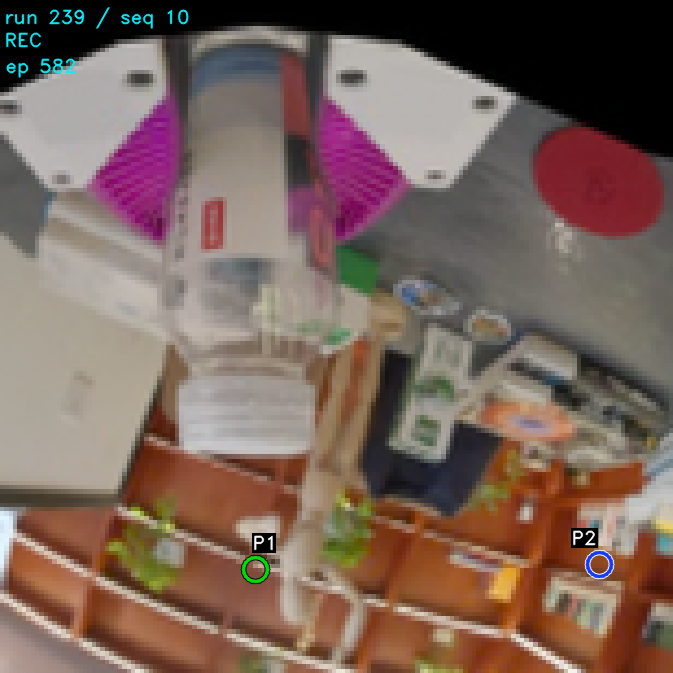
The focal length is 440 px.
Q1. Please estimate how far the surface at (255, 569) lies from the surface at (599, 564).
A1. About 2.04 m

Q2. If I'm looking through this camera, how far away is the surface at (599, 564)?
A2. About 1.93 m

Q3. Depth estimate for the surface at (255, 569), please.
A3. About 2.22 m

